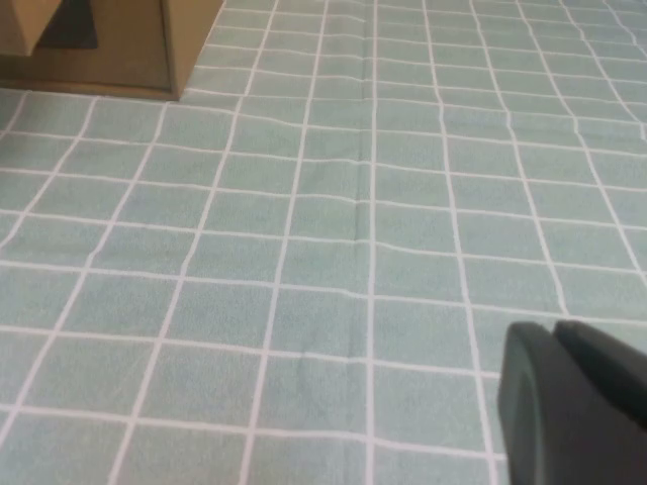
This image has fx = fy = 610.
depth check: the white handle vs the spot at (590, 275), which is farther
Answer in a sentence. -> I don't see a white handle.
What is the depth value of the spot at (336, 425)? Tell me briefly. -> Roughly 0.252 m.
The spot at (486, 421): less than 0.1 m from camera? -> no
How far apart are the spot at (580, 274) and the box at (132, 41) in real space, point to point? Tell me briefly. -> Straight line: 0.316 m.
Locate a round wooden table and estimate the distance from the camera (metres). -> I don't see the round wooden table anywhere in the frame.
